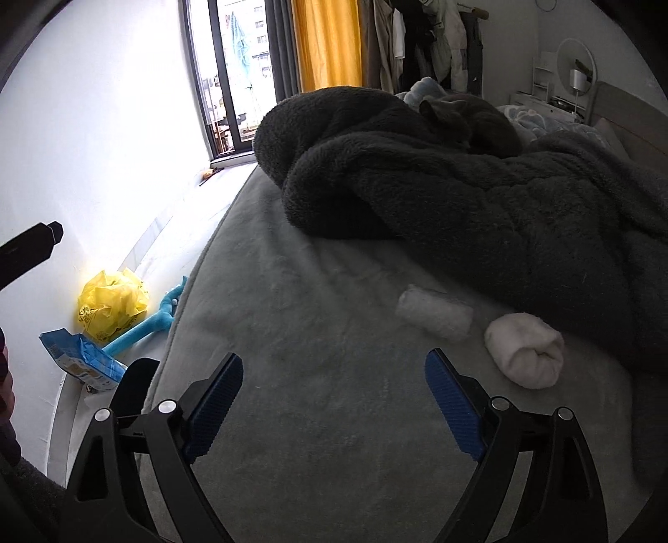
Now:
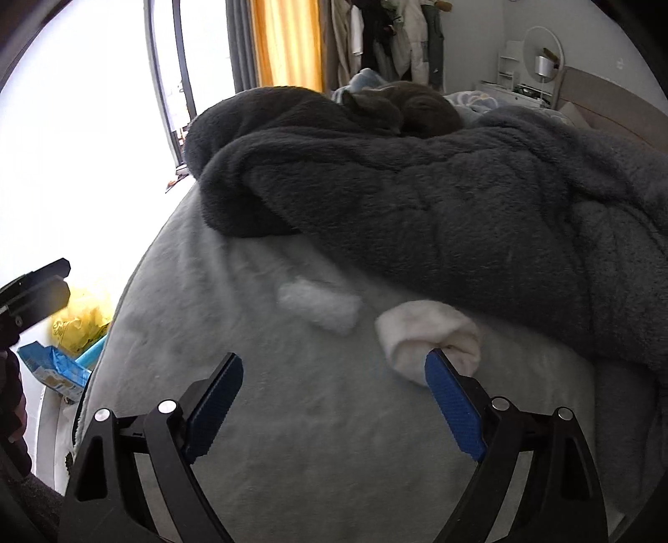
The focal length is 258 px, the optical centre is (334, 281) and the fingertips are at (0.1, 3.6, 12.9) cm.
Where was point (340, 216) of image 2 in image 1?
[449, 230]
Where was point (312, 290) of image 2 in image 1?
[432, 300]
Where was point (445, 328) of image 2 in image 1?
[547, 338]
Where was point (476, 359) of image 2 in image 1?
[560, 365]
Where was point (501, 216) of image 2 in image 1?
[577, 242]
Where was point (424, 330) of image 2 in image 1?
[533, 340]
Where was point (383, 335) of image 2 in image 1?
[496, 343]
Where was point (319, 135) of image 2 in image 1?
[415, 145]
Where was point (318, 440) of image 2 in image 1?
[444, 443]
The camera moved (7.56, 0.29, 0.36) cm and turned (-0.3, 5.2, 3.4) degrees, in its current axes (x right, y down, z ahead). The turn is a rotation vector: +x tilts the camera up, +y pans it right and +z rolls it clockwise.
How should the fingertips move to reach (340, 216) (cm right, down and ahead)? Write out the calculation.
In image 1: (449, 230)
Lens distortion: too large to triangulate
Depth by eye ≈ 21.4 cm
Right of the camera = (x - centre x) · depth / focal length = (340 - 334) · 21.4 / 258 = 0.5 cm
Down from the camera = (y - centre y) · depth / focal length = (216 - 281) · 21.4 / 258 = -5.4 cm
From the fingertips = (right, down, depth) - fingertips = (0.5, -5.4, 21.4) - (0.1, 3.6, 12.9) = (0.4, -9.0, 8.5) cm
Is that point where the fingertips would close? no
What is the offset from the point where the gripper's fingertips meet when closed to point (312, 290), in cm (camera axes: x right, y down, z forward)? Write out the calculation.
In image 1: (432, 300)
Lens distortion: small
With the camera's turn undone = (432, 300) rotated by (0.3, -5.2, -3.4) degrees = (407, 293)
Disparity in x = 407 - 312 = 95 px
Pixels from centre = 407 - 334 = 73 px
Depth = (focal length · move right - pixels from centre · move ahead) / disparity = (258 · 7.56 - 73 · 0.36) / 95 = (1950.48 - 26.28) / 95 = 1924.2 / 95 = 20.3 cm
Right of the camera = (x - centre x) · depth / focal length = (312 - 334) · 20.3 / 258 = -1.7 cm
Down from the camera = (y - centre y) · depth / focal length = (290 - 281) · 20.3 / 258 = 0.7 cm
From the fingertips = (right, down, depth) - fingertips = (-1.7, 0.7, 20.3) - (0.1, 3.6, 12.9) = (-1.8, -2.9, 7.4) cm
Is that point where the fingertips would close? no
